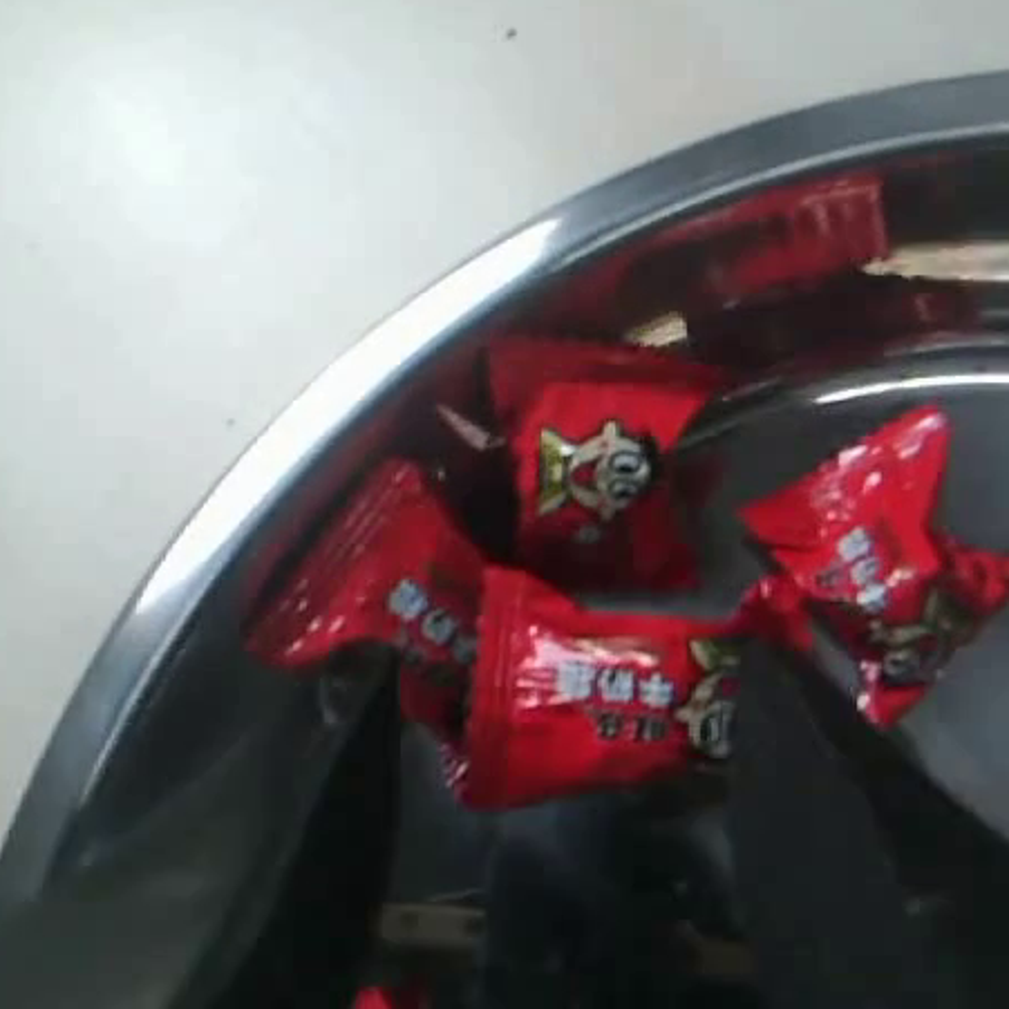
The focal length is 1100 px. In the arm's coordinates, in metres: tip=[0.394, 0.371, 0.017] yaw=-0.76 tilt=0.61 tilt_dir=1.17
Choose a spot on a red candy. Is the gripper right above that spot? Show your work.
Red candy: pixel (896, 585)
Where the gripper would land: (592, 714)
Offset right in the image ≈ 0.036 m
Offset up in the image ≈ 0.016 m
Image right, in the arm's axes = (cos(yaw), sin(yaw)) = (cos(-0.76), sin(-0.76)) = (0.725, -0.689)
Image up, in the arm's axes = (-sin(yaw), cos(yaw)) = (0.689, 0.725)
Move = offset right * image right + offset up * image up = 0.036 * (0.725, -0.689) + 0.016 * (0.689, 0.725) = (0.037, -0.013) m
Goal = tip + move = (0.394, 0.371) + (0.037, -0.013) = (0.431, 0.358) m
Distance to move = sqrt(0.037^2 + (-0.013)^2) = 0.039 m
Lined up (within 0.02 m)? 0.039 >= 0.02, so no
